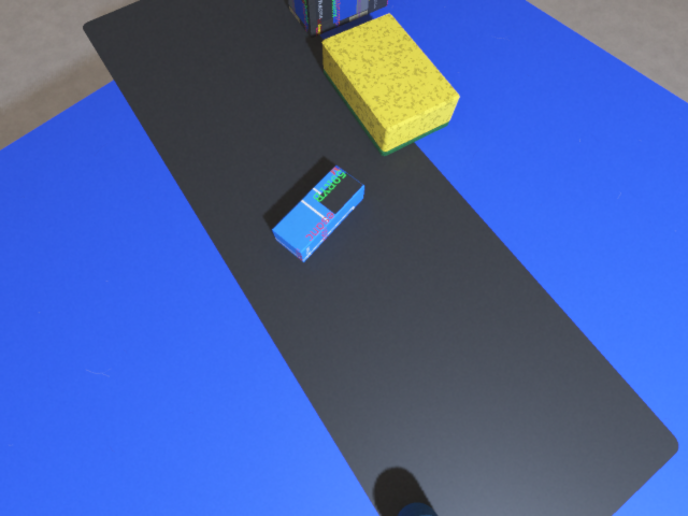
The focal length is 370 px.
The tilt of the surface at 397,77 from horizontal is 0°.
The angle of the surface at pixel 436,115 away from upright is 0°.
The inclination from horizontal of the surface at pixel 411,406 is 0°.
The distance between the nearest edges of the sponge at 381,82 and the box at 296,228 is 4.5 centimetres.
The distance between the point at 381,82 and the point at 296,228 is 14.9 centimetres.
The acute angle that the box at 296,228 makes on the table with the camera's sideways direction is 50°.
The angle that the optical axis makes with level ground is 70°.
